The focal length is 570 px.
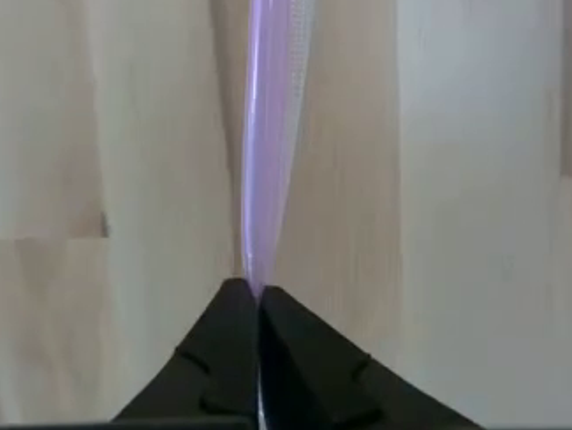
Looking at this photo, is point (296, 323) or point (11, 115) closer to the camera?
point (296, 323)

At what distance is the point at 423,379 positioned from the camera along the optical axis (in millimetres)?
178

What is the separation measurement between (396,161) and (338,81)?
0.090 ft

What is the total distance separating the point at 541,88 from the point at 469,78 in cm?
1.9

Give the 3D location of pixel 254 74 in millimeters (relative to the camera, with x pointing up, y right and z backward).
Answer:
(39, -9, -159)

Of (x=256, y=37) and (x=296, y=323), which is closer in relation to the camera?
(x=296, y=323)

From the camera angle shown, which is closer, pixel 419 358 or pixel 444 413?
pixel 444 413

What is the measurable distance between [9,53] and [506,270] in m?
0.156

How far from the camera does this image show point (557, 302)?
17.4cm

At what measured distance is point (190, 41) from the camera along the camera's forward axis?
0.516 feet

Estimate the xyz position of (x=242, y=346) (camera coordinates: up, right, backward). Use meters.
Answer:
(-0.018, -0.006, -0.078)

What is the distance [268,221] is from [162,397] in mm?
106

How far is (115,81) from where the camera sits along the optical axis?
0.520ft

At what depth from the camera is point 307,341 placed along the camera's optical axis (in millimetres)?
82

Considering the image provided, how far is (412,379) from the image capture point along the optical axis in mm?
178

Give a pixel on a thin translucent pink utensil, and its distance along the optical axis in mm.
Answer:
(270, 81), 160 mm

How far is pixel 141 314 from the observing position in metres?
0.171

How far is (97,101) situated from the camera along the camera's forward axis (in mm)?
159
